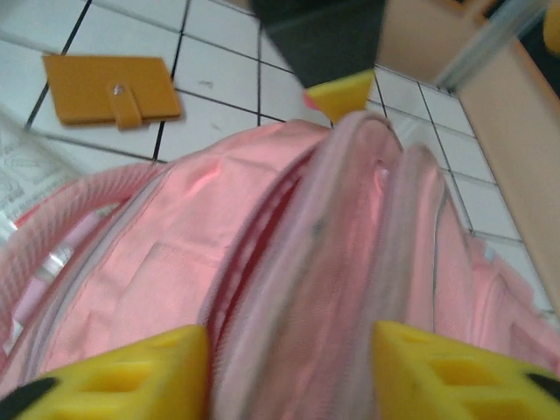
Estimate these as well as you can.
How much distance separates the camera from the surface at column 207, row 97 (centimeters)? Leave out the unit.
37.8
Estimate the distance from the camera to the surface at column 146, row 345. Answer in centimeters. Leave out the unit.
7.8
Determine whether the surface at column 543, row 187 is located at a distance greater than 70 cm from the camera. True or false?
false
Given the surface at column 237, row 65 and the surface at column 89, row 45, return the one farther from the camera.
surface at column 237, row 65
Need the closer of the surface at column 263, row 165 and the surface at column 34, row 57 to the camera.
surface at column 263, row 165
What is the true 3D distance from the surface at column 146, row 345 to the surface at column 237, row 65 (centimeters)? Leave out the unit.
41.1
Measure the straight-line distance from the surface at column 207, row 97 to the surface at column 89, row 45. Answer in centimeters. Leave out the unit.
12.6
